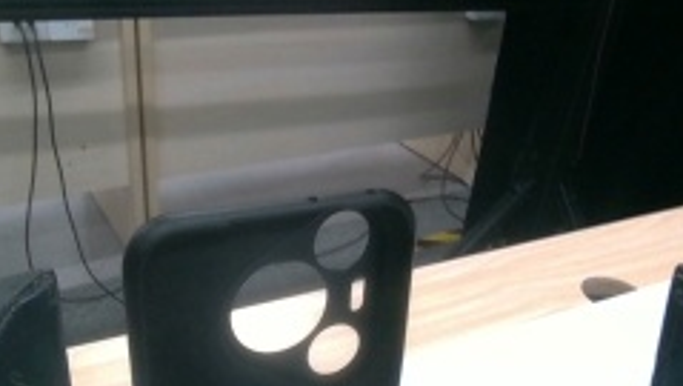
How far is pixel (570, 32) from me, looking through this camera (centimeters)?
about 138.3 cm
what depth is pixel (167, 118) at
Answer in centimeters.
about 143.0 cm
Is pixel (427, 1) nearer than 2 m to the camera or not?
yep
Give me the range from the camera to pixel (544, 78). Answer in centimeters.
about 142.5 cm
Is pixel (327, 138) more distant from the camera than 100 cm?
yep
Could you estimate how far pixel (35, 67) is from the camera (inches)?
about 47.3 in
